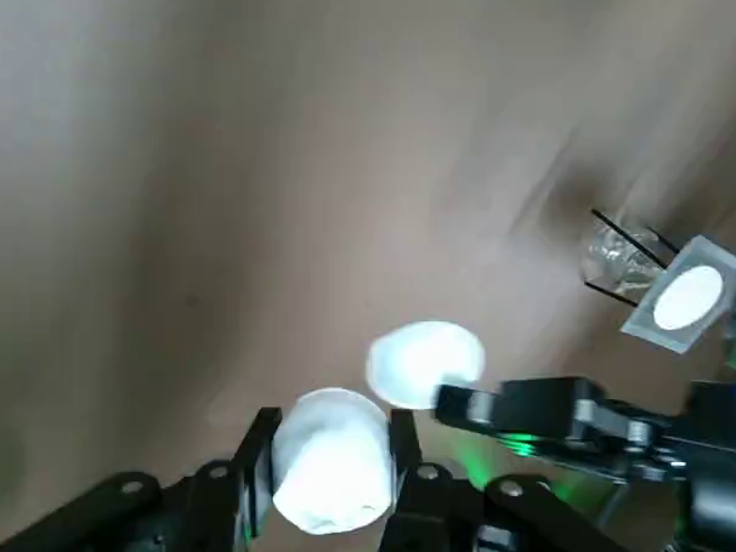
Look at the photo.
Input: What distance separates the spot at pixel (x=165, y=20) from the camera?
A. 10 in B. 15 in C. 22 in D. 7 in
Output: B
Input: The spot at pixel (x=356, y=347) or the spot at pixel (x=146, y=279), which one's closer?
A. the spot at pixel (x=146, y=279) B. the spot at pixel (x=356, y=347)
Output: A
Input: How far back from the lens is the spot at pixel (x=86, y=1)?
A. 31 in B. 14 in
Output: B
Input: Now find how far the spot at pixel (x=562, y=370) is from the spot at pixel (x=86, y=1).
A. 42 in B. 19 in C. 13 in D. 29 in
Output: D
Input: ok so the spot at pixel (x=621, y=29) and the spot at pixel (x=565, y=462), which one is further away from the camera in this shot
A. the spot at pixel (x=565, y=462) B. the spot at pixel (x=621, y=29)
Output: B
